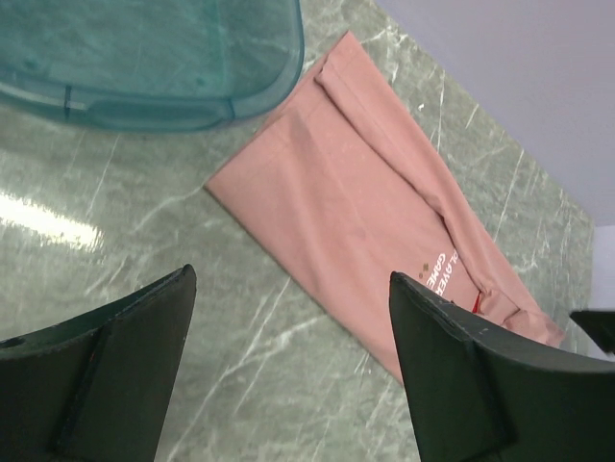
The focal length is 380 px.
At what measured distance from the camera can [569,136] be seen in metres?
0.63

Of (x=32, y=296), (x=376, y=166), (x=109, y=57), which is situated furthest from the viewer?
(x=376, y=166)

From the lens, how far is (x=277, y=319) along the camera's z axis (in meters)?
0.36

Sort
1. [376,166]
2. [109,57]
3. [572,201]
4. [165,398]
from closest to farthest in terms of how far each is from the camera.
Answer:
[165,398]
[109,57]
[376,166]
[572,201]

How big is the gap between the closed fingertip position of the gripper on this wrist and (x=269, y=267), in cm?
21.7

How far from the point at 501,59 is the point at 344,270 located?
1.279 feet

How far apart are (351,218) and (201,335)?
204mm

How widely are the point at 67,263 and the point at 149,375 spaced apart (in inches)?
8.25

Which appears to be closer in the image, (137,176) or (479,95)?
(137,176)

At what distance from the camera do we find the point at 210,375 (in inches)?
12.70

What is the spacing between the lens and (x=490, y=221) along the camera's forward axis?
0.60 metres

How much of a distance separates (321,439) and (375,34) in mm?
485

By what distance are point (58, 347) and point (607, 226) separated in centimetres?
107.3

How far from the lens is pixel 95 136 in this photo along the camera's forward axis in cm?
29.0

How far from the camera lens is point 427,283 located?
49.0 centimetres

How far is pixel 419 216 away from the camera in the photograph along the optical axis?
494mm

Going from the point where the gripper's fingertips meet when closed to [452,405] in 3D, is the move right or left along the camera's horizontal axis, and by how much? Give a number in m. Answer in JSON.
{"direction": "right", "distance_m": 0.039}

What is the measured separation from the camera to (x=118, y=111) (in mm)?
228

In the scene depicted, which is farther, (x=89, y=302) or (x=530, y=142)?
(x=530, y=142)

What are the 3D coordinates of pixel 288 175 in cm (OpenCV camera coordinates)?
(-1.8, -5.9, 38.3)

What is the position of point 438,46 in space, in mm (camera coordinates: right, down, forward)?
(191, -268, 536)

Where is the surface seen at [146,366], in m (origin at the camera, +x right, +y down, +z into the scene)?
(-0.045, 0.037, 0.105)

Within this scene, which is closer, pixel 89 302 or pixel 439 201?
pixel 89 302

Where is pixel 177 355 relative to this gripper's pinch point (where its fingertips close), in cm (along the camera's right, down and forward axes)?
(-3.9, 2.5, -1.8)

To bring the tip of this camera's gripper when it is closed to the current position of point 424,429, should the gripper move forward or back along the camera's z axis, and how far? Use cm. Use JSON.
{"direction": "back", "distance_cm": 4.4}

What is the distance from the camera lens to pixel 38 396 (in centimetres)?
6.4

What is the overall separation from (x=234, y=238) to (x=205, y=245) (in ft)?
0.10
